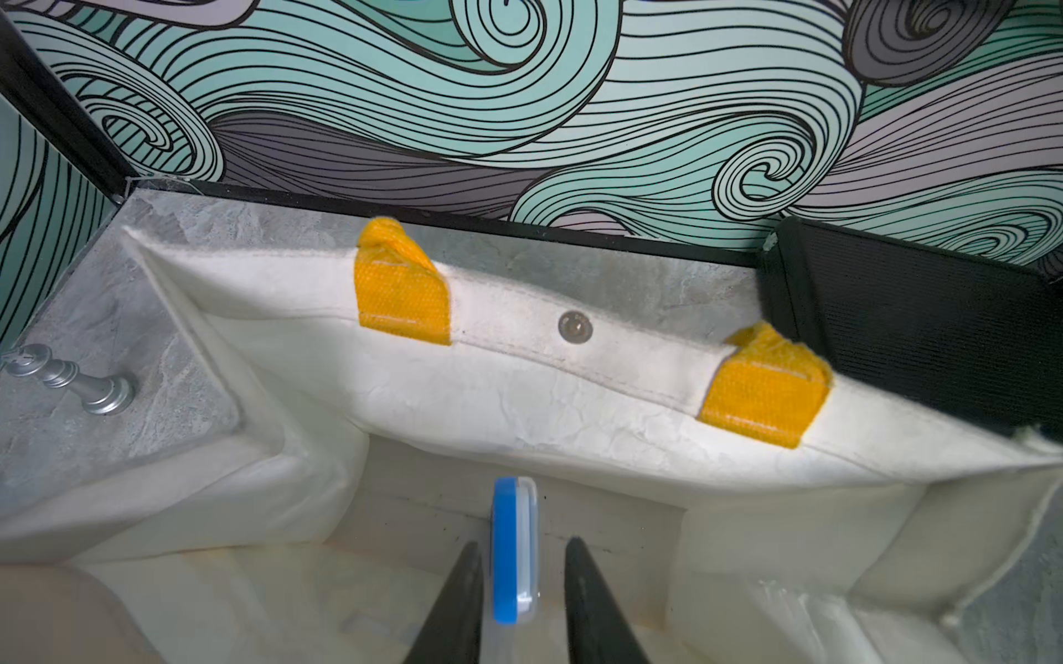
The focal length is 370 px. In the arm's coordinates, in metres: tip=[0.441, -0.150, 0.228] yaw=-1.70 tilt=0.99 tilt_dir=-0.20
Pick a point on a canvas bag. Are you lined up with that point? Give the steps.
Canvas bag: at (518, 396)
Where the gripper would land, going straight down: (494, 561)
Gap right in the picture ≈ 0.002 m
Gap up in the picture ≈ 0.056 m
Picture right, in the arm's axes = (cos(yaw), sin(yaw)) = (cos(-1.70), sin(-1.70)) = (-0.129, -0.992)
Picture up, in the arm's axes = (-sin(yaw), cos(yaw)) = (0.992, -0.129)
Move = gap right × picture right + gap up × picture up = 0.002 × (-0.129, -0.992) + 0.056 × (0.992, -0.129) = (0.055, -0.009) m
New position = tip + move = (0.441, -0.150) + (0.055, -0.009) = (0.496, -0.159) m
Length of the move = √(0.055² + (-0.009)²) = 0.056 m
Lined up (within 0.02 m)? 0.056 ≥ 0.02, so no
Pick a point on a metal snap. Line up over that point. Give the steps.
Metal snap: at (574, 328)
Where the gripper would land, going straight down: (494, 561)
Gap right in the picture ≈ 0.020 m
Gap up in the picture ≈ 0.069 m
Picture right, in the arm's axes = (cos(yaw), sin(yaw)) = (cos(-1.70), sin(-1.70)) = (-0.129, -0.992)
Picture up, in the arm's axes = (-sin(yaw), cos(yaw)) = (0.992, -0.129)
Move = gap right × picture right + gap up × picture up = 0.020 × (-0.129, -0.992) + 0.069 × (0.992, -0.129) = (0.066, -0.029) m
New position = tip + move = (0.441, -0.150) + (0.066, -0.029) = (0.507, -0.179) m
Length of the move = √(0.066² + (-0.029)²) = 0.072 m
Already lined up (within 0.02 m)? 0.072 ≥ 0.02, so no
